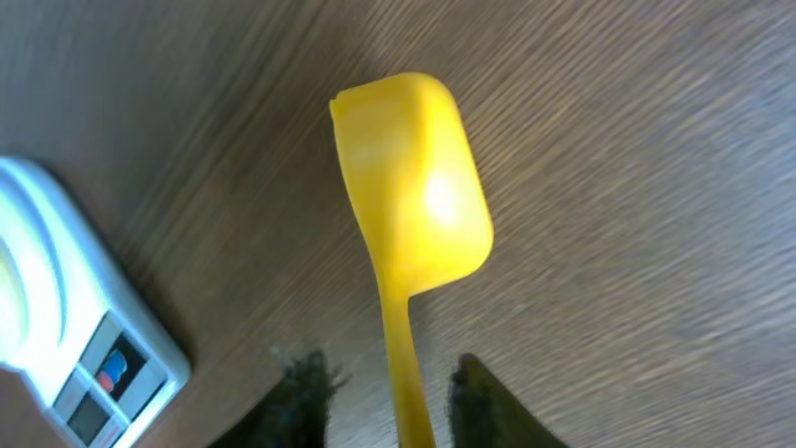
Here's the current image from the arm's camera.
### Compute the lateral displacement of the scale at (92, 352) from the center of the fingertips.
Left: 196 mm

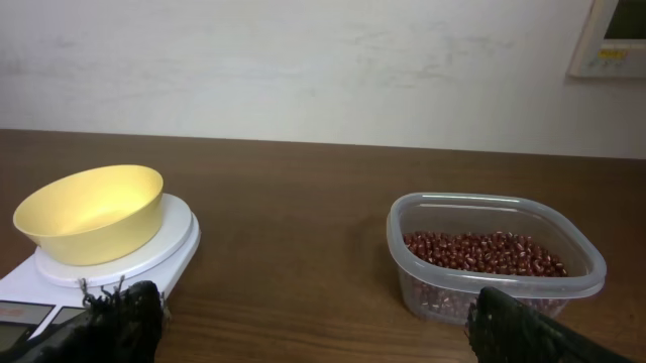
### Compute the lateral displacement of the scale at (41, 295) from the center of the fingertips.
Left: 240 mm

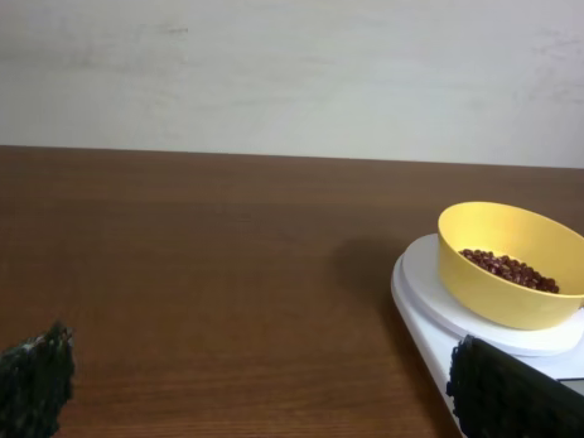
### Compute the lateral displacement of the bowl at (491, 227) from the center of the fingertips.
Right: 198 mm

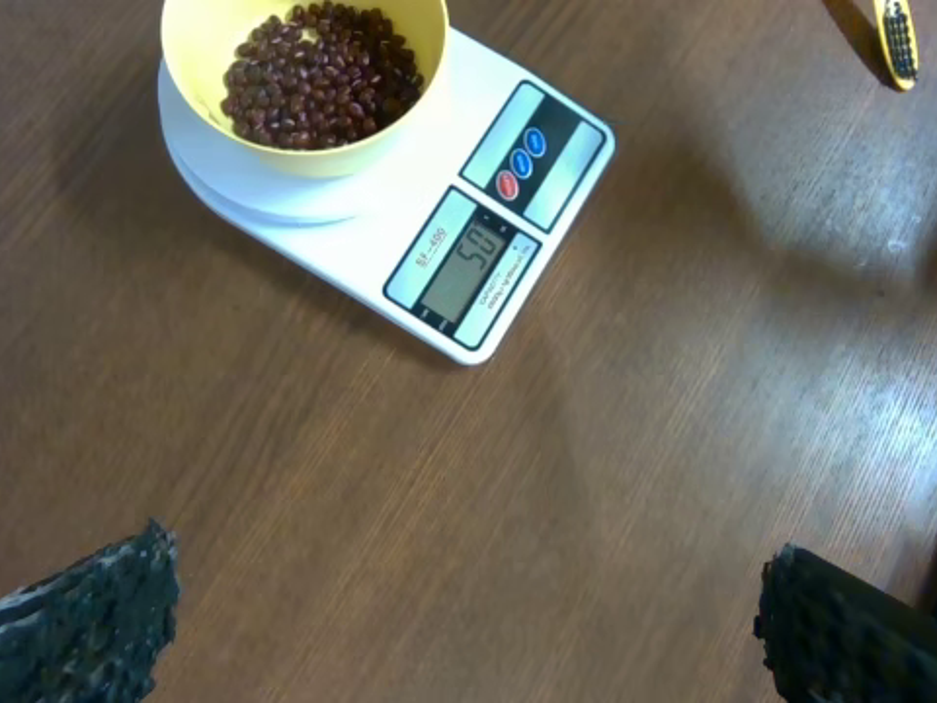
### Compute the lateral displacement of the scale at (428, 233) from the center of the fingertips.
Left: 25 mm

